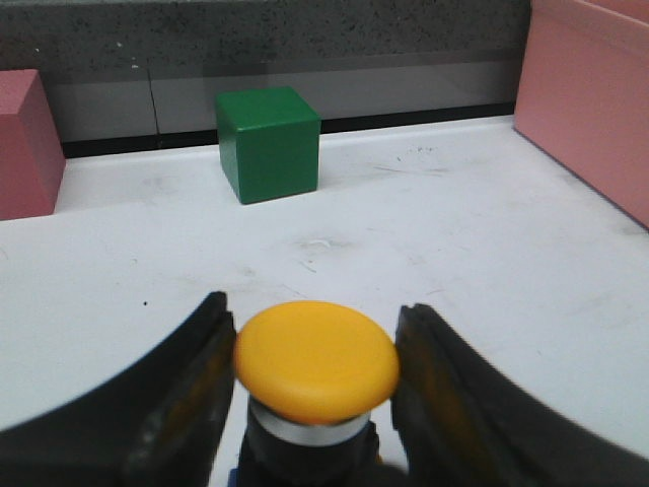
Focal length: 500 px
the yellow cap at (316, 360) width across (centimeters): 3
